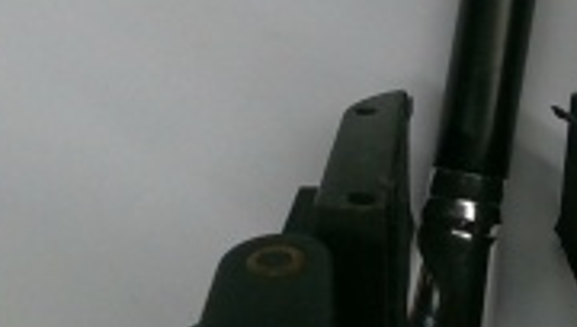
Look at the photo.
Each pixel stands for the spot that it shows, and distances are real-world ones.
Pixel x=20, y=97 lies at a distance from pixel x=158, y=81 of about 2.4 cm.
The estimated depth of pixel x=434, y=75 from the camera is 11.1 cm.
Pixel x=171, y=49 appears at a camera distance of 12.2 cm.
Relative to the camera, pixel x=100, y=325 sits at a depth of 12.5 cm.
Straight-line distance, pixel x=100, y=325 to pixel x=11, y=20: 5.4 cm.
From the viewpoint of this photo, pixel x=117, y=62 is 12.5 cm away.
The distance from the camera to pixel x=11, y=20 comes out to 13.0 cm.
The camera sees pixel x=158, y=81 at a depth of 12.3 cm.
